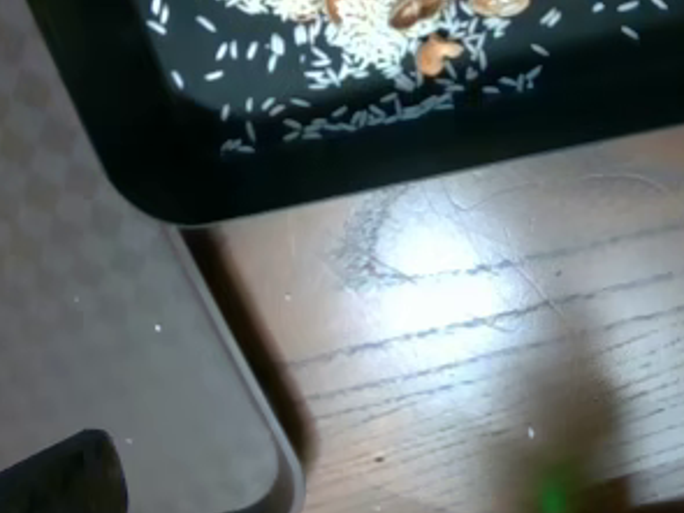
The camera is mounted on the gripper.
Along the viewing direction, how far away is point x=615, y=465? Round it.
0.32 m
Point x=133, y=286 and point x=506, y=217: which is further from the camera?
point x=133, y=286
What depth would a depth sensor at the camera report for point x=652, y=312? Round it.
0.28 m
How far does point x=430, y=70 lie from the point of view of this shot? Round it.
0.25 m
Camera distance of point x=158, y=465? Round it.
0.36 m
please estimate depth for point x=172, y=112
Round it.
0.28 m
